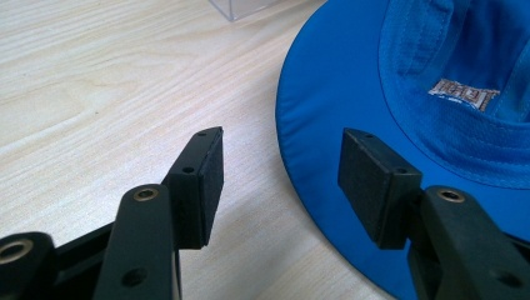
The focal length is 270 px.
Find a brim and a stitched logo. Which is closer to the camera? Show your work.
Brim: pixel (330, 90), depth ≈ 12.6 cm
Stitched logo: pixel (449, 90), depth ≈ 14.7 cm
Depths: 12.6 < 14.7
Answer: brim
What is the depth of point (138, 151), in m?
0.134
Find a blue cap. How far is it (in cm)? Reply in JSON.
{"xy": [405, 70], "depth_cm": 14.8}
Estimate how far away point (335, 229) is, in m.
0.111
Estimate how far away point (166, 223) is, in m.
0.063
